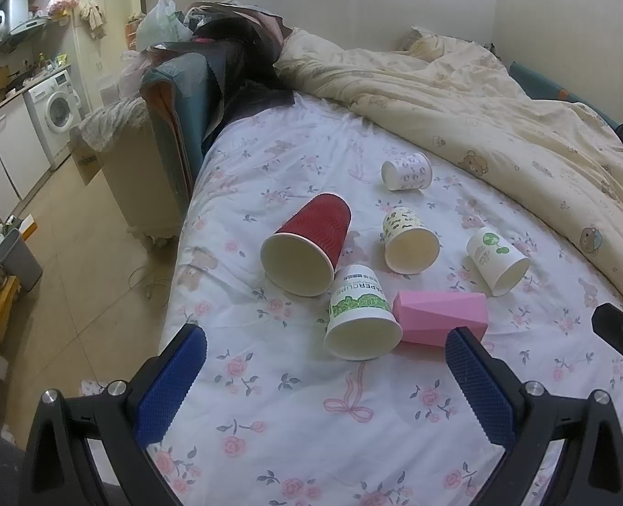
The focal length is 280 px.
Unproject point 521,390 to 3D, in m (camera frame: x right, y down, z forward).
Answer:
(0.062, 0.042, 0.060)

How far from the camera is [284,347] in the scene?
0.28 m

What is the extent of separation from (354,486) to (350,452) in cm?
3.4

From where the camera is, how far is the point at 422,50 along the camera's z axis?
971 millimetres

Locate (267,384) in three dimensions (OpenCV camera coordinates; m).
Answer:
(-0.044, 0.129, 0.255)

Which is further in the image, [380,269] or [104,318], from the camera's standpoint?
[104,318]

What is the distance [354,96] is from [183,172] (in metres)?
0.50

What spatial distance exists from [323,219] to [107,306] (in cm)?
95.9

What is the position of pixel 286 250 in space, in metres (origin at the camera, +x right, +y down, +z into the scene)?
(-0.026, -0.003, 0.297)

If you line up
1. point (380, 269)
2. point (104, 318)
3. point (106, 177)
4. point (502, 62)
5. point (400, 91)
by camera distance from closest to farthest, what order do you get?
point (380, 269), point (400, 91), point (106, 177), point (104, 318), point (502, 62)

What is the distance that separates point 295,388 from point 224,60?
679mm

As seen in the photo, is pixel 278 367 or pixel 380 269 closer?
pixel 278 367

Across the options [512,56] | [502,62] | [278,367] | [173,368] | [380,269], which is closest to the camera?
[173,368]

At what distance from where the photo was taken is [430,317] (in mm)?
258

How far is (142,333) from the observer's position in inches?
30.83

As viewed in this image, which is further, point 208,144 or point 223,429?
point 208,144

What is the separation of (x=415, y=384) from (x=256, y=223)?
296mm

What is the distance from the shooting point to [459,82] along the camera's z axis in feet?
2.83

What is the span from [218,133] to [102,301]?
79.1 centimetres

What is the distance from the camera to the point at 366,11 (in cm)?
108.3

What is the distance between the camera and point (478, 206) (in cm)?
44.9

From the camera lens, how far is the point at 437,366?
270 mm

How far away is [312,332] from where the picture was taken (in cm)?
30.0
